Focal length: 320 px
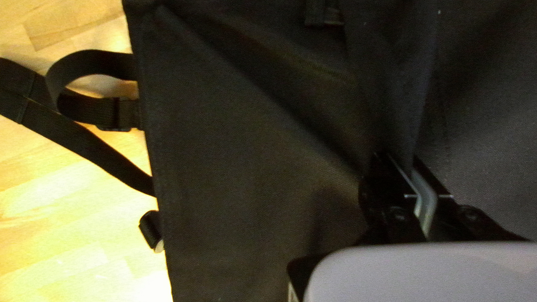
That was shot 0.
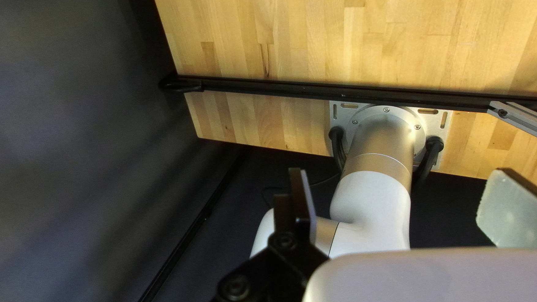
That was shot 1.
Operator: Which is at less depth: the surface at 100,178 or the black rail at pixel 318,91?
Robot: The black rail at pixel 318,91
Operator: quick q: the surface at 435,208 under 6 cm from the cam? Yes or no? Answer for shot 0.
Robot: No
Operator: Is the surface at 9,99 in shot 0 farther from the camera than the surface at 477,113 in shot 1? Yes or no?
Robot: No
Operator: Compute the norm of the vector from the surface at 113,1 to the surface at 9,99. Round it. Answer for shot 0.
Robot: 14 cm
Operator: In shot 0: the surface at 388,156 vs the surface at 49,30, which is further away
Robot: The surface at 49,30
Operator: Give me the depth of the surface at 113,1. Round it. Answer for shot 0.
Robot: 31 cm
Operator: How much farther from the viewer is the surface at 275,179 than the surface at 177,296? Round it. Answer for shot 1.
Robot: 29 cm
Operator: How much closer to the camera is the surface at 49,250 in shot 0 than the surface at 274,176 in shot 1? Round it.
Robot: 71 cm
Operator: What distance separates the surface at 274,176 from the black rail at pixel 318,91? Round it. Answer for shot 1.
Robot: 56 cm
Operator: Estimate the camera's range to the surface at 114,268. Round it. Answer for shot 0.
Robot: 35 cm
